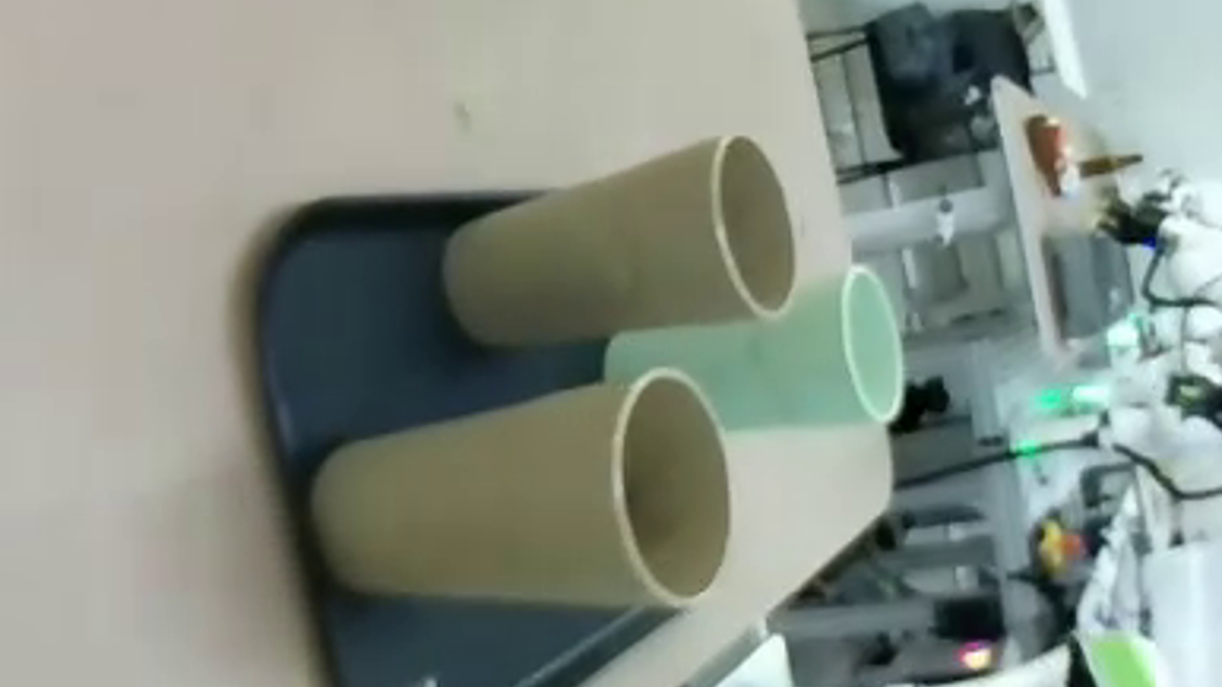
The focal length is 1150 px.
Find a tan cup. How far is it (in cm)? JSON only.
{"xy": [577, 498], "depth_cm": 37.5}
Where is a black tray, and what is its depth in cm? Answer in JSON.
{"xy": [365, 356], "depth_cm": 50.1}
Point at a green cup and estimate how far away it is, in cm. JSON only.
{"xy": [815, 365], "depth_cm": 62.0}
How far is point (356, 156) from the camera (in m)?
0.521
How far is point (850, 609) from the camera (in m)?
2.319
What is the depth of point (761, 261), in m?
0.554
